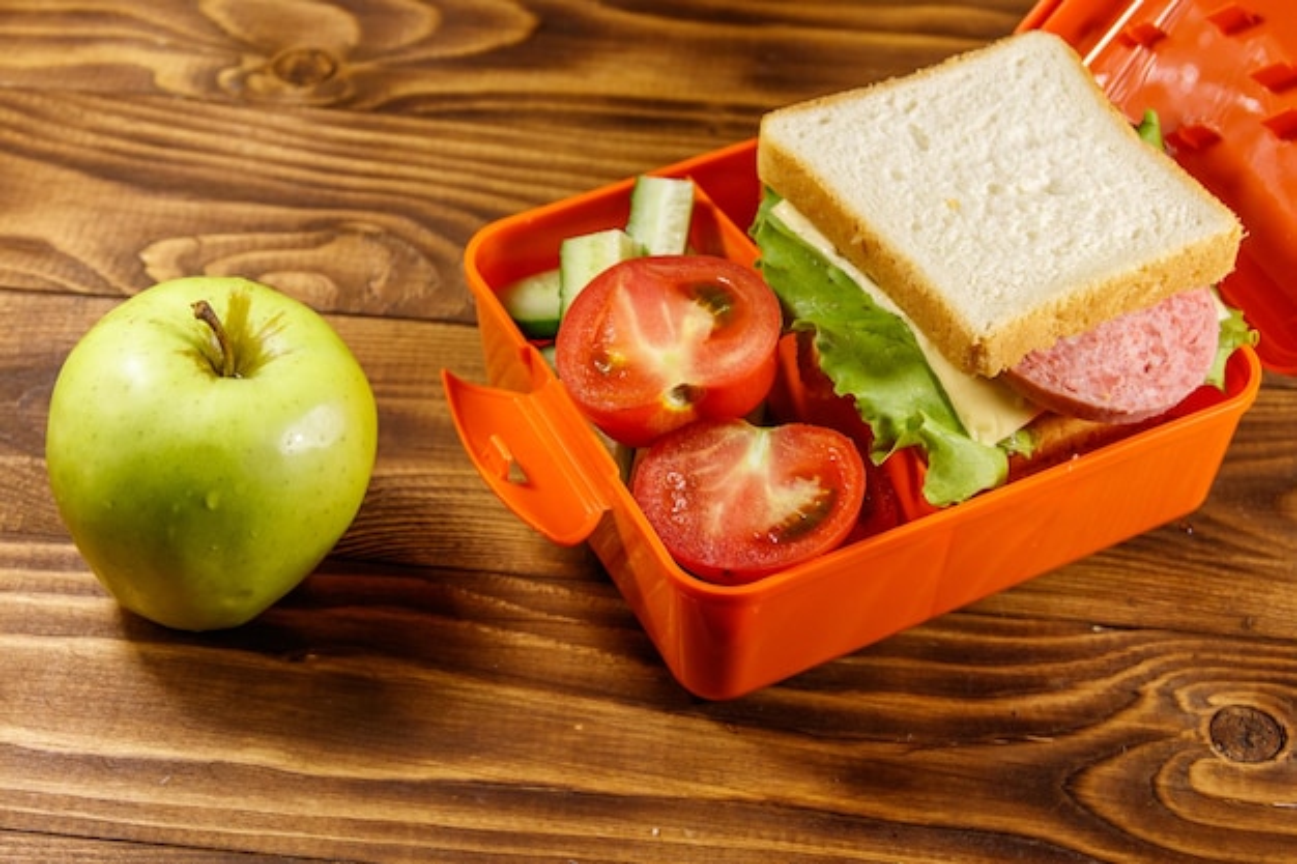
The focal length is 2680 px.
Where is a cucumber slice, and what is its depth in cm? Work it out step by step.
Position in the image: (591, 260)
Edges: (560, 286), (626, 233)
Size in the image = sqrt((626 - 560)^2 + (286 - 233)^2) = 85 px
Physical size: about 2.2 cm
Depth = focal length * physical size / size in the image = 2680 * 2.2 / 85 = 69.4 cm
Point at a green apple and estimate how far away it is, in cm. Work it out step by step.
Position in the image: (208, 448)
Edges: (162, 622), (253, 282)
Size in the image = sqrt((253 - 162)^2 + (622 - 282)^2) = 352 px
Physical size: about 8.5 cm
Depth = focal length * physical size / size in the image = 2680 * 8.5 / 352 = 64.7 cm
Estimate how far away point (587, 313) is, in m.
0.67
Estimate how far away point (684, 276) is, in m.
0.67
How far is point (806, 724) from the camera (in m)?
0.67
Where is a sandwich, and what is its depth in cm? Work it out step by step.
Position in the image: (993, 260)
Edges: (757, 164), (1229, 351)
Size in the image = sqrt((1229 - 757)^2 + (351 - 164)^2) = 508 px
Physical size: about 12.7 cm
Depth = focal length * physical size / size in the image = 2680 * 12.7 / 508 = 67.0 cm
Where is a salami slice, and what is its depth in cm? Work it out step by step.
Position in the image: (1126, 363)
Edges: (1026, 396), (1219, 330)
Size in the image = sqrt((1219 - 1026)^2 + (396 - 330)^2) = 204 px
Physical size: about 5.0 cm
Depth = focal length * physical size / size in the image = 2680 * 5.0 / 204 = 65.7 cm
